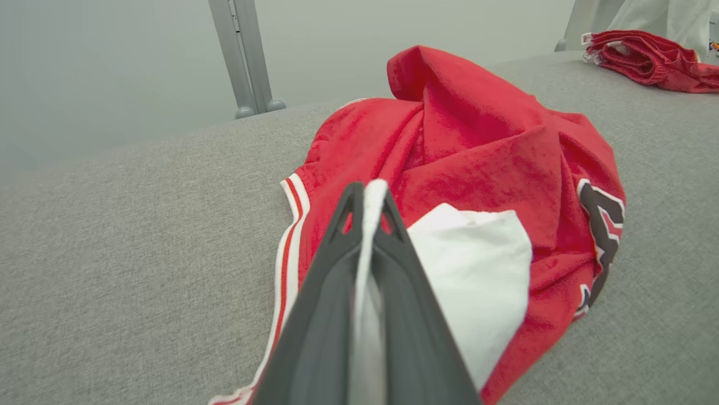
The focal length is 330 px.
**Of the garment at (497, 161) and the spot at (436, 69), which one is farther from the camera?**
the spot at (436, 69)

